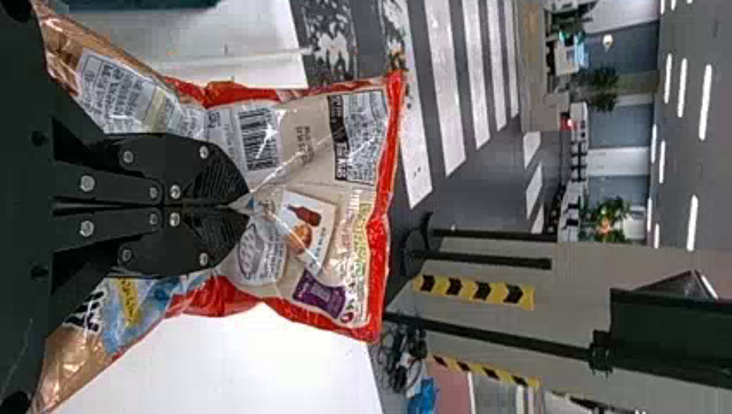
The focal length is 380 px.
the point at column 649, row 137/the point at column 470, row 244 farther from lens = point at column 649, row 137
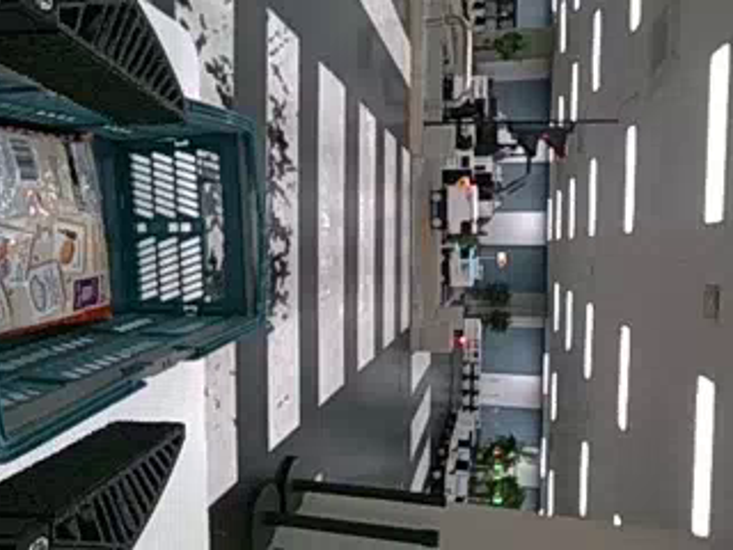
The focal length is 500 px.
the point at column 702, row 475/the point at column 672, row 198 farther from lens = point at column 672, row 198
